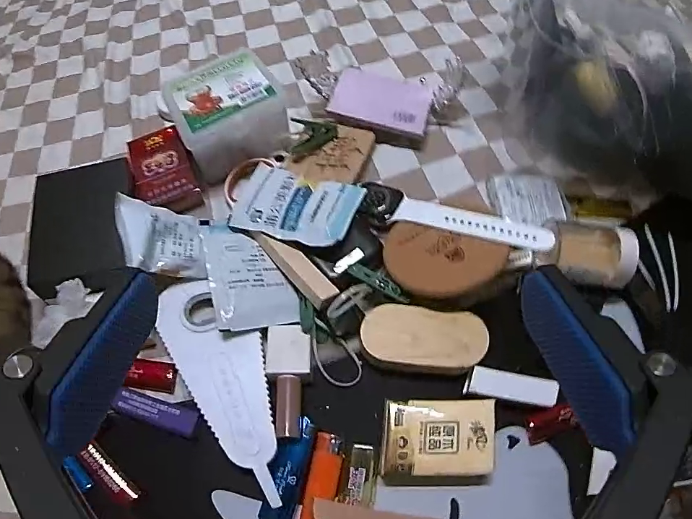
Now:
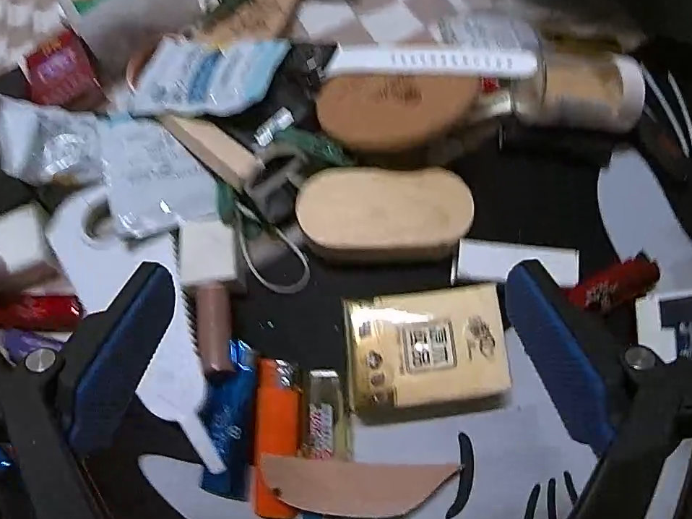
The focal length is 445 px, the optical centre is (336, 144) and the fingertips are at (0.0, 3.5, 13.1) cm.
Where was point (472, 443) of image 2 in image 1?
[459, 506]
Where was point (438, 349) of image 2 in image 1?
[447, 440]
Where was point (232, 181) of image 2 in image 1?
[314, 300]
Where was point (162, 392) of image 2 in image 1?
[242, 447]
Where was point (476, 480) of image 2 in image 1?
out of view
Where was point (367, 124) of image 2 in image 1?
[420, 274]
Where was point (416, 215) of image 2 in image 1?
[445, 344]
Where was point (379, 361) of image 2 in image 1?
[405, 443]
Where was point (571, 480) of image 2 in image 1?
out of view
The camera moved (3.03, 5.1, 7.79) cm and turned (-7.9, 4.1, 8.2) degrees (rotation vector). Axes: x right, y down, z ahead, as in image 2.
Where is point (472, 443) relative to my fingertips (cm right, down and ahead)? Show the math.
In image 1: (459, 506)
Lens distortion: too large to triangulate
Depth by eye ≈ 17.0 cm
Right of the camera ≈ 6.5 cm
Down from the camera ≈ 14.3 cm
Offset = (right, down, depth) − fingertips = (6.5, 14.3, 17.0) − (0.0, 3.5, 13.1) = (6.5, 10.8, 3.9) cm
Is that point where the fingertips would close? no
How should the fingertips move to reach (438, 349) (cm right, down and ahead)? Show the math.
In image 1: (447, 440)
Lens distortion: too large to triangulate
Depth by eye ≈ 17.7 cm
Right of the camera ≈ 4.4 cm
Down from the camera ≈ 9.0 cm
Offset = (right, down, depth) − fingertips = (4.4, 9.0, 17.7) − (0.0, 3.5, 13.1) = (4.4, 5.5, 4.6) cm
Is that point where the fingertips would close? no
